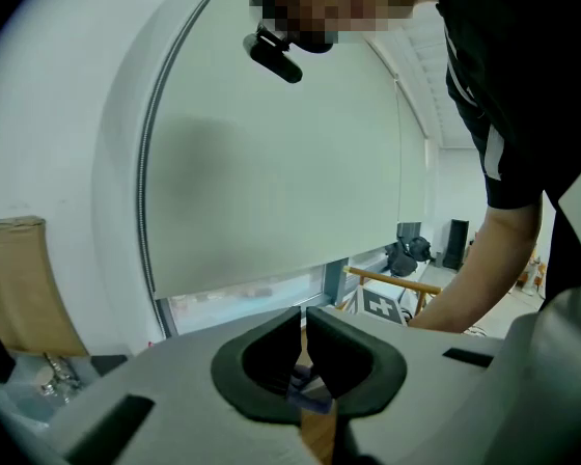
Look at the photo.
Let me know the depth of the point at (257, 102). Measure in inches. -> 16.7 in
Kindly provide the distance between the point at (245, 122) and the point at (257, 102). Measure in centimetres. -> 9.6 cm
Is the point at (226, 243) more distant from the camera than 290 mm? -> yes
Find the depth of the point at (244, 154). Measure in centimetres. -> 44.1 cm
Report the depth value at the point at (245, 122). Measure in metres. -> 0.421 m
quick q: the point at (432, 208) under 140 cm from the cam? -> no
